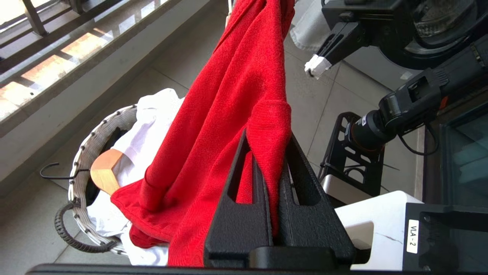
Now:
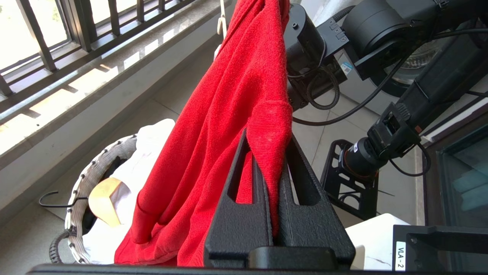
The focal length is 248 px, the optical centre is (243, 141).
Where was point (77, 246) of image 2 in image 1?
[82, 217]
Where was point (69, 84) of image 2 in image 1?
[62, 50]
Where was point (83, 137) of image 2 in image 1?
[80, 106]
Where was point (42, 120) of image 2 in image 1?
[36, 88]
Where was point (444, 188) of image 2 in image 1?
[444, 161]
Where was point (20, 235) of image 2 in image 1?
[25, 204]
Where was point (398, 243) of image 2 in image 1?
[410, 221]
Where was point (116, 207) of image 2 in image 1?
[119, 179]
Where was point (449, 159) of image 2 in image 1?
[452, 132]
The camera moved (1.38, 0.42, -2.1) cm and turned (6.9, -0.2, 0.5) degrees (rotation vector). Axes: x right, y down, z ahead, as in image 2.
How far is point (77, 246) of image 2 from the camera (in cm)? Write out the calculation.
Same point in image 1: (82, 217)
Lens distortion: small
Without the rotation = (82, 217) rotated by (-6.9, 0.2, -0.5) degrees = (77, 252)
Shift in y = 252 - 246 = 6 px, too small to triangulate
Estimated depth ≈ 52.6 cm
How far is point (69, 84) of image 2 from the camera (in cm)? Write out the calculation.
Same point in image 1: (62, 50)
Lens distortion: small
Without the rotation = (62, 50) rotated by (-6.9, 0.2, -0.5) degrees = (69, 84)
Shift in x = 69 - 69 = 0 px, too small to triangulate
Estimated depth ≈ 78.7 cm
